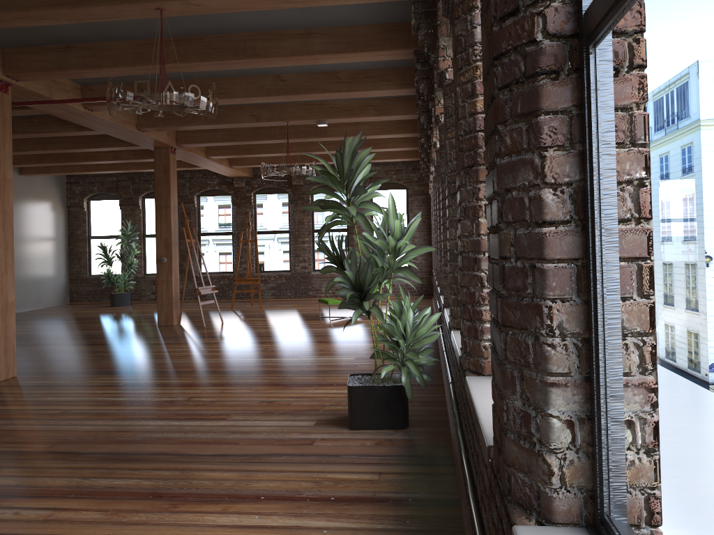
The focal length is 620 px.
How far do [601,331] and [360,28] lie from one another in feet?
17.0

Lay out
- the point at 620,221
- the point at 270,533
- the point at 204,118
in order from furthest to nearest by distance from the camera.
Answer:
1. the point at 204,118
2. the point at 270,533
3. the point at 620,221

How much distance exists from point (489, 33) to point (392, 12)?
14.4ft

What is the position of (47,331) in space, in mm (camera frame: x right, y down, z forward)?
(-5137, 1546, 10260)

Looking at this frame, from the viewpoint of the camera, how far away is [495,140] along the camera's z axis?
4.67 ft

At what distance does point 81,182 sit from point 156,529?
48.3 ft

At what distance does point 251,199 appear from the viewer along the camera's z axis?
15.4 m

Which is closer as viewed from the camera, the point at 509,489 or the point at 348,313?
the point at 509,489

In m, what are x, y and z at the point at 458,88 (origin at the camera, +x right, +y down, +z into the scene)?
(0.47, -0.70, 2.88)

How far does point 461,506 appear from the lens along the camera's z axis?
2.98m

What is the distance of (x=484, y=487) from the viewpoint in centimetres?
198

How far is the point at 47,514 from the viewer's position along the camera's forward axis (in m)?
3.03

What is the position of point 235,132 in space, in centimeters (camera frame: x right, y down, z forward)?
(-208, -181, 1054)

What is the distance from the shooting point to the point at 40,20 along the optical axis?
4860 millimetres

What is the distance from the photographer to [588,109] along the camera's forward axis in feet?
4.04

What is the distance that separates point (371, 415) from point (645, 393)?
136 inches

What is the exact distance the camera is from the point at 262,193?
15.6 meters

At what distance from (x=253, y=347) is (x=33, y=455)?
419cm

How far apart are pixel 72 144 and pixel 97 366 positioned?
535 centimetres

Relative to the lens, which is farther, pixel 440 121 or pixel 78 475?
pixel 440 121

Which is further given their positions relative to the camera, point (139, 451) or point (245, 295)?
point (245, 295)

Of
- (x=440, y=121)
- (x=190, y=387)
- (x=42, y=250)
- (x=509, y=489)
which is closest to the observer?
(x=509, y=489)

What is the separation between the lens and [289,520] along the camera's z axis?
9.52ft
